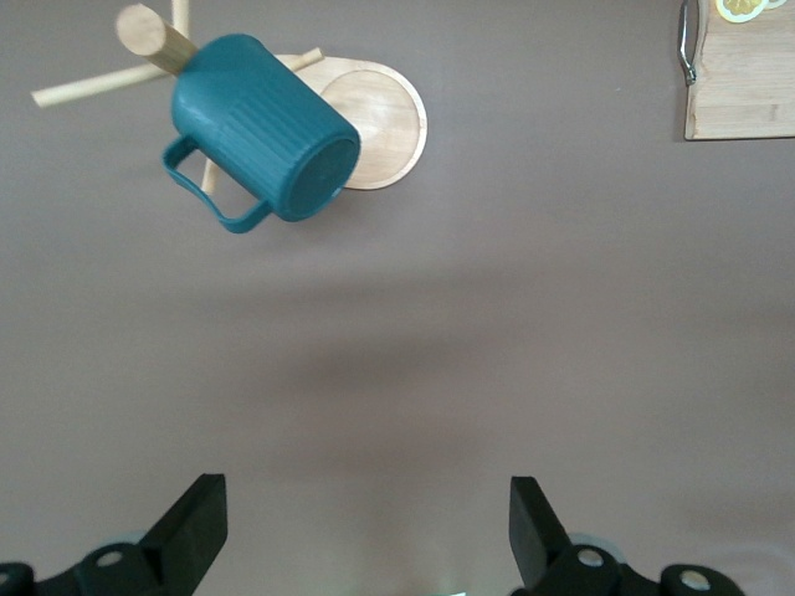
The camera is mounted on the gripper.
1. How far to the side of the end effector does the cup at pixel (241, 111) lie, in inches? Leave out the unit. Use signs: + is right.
-3.4
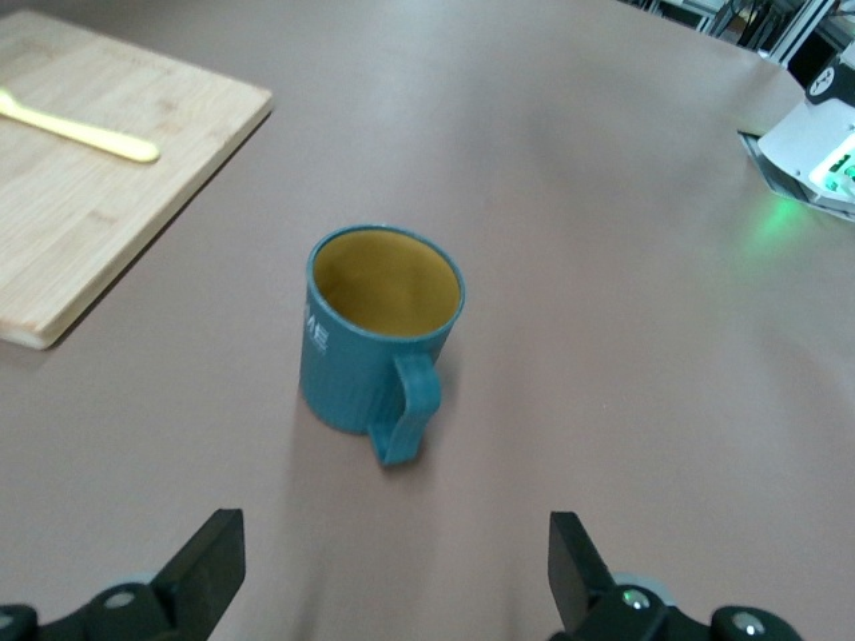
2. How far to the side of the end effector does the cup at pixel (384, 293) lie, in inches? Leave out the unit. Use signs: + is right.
-0.7
